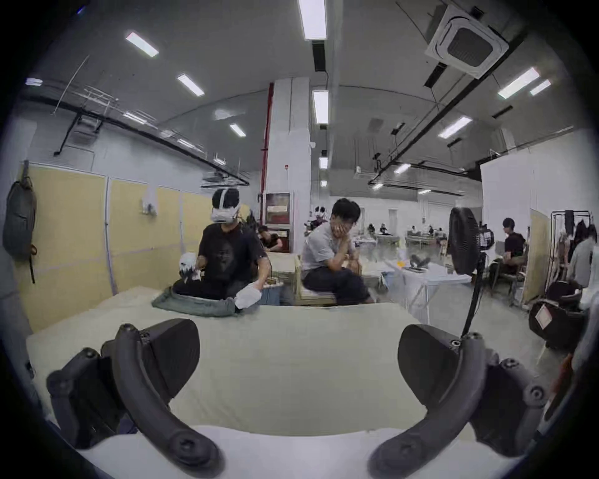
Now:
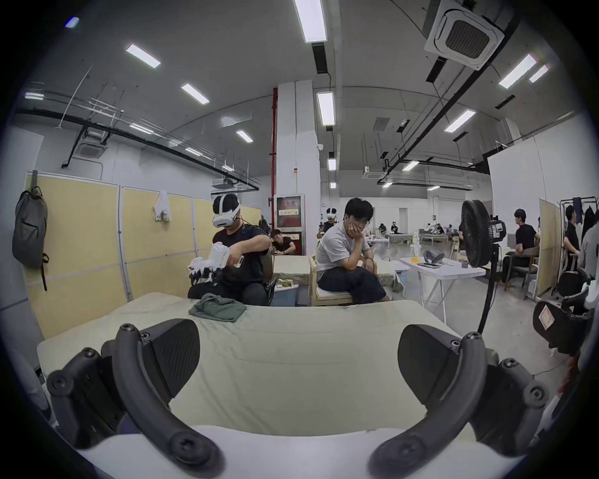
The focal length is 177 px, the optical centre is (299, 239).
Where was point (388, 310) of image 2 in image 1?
[371, 312]
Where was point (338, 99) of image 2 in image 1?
[333, 98]
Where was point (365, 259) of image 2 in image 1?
[350, 260]
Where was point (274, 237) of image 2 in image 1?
[261, 234]
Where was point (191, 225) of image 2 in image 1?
[178, 218]
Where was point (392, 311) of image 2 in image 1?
[375, 313]
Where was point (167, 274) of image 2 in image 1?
[153, 268]
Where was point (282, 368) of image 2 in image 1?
[262, 368]
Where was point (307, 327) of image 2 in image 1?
[289, 327]
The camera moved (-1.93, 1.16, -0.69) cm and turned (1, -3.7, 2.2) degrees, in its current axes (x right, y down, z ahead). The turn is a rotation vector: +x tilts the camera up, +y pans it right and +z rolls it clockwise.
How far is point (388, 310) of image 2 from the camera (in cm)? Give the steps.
Same point in image 1: (371, 312)
Lens distortion: too large to triangulate
Estimated depth ≈ 88.7 cm
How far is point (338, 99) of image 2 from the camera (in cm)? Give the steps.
Same point in image 1: (333, 98)
Lens distortion: too large to triangulate
Estimated depth ≈ 354.1 cm
